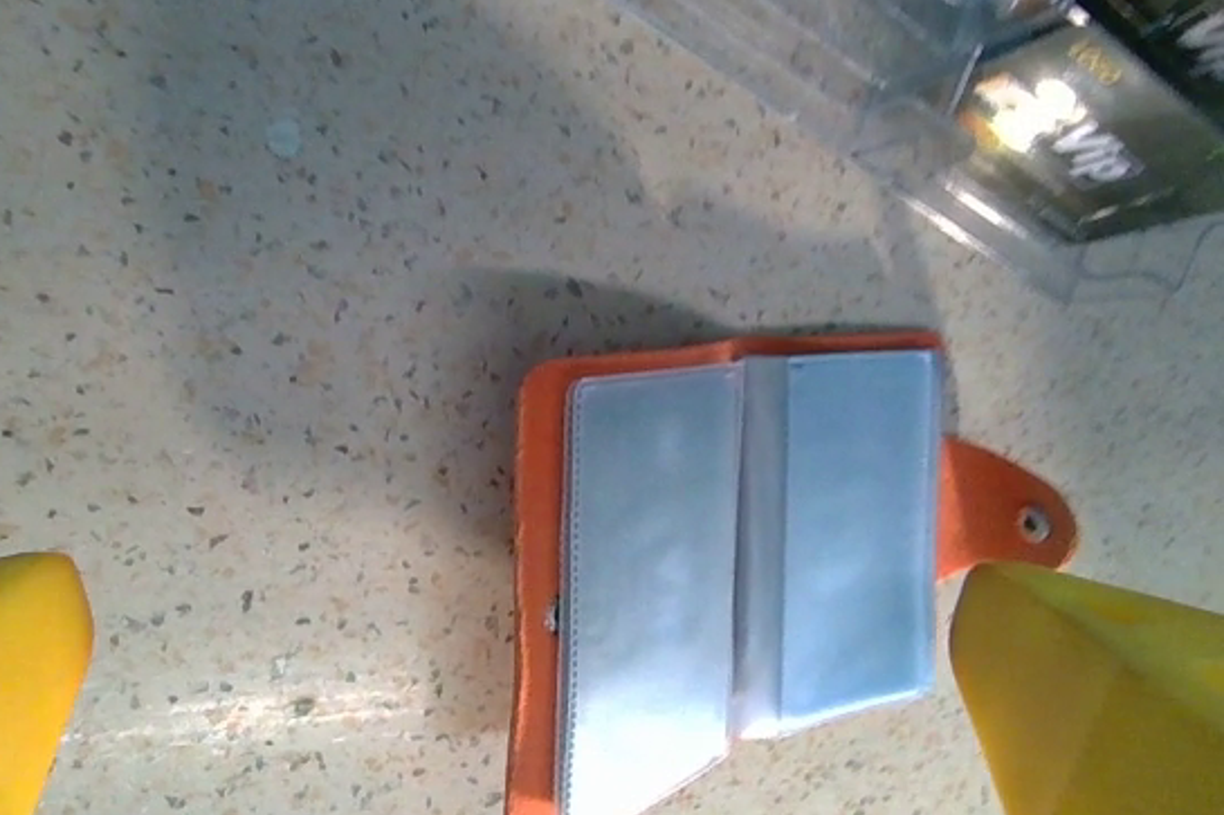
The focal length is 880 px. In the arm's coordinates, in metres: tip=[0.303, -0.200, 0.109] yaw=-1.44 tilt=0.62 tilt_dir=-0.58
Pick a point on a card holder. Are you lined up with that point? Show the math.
Card holder: at (744, 580)
Spot straight below the gripper: (322, 442)
Gap right in the image ≈ 0.098 m
Gap up in the image ≈ -0.038 m
Image right, in the arm's axes = (cos(yaw), sin(yaw)) = (cos(-1.44), sin(-1.44)) = (0.130, -0.991)
Image up, in the arm's axes = (-sin(yaw), cos(yaw)) = (0.991, 0.130)
Move = gap right × image right + gap up × image up = 0.098 × (0.130, -0.991) + (-0.038) × (0.991, 0.130) = (-0.025, -0.102) m
Goal = tip + move = (0.303, -0.200) + (-0.025, -0.102) = (0.278, -0.302) m
Distance to move = √((-0.025)² + (-0.102)²) = 0.105 m
Lined up (within 0.02 m)? 0.105 ≥ 0.02, so no
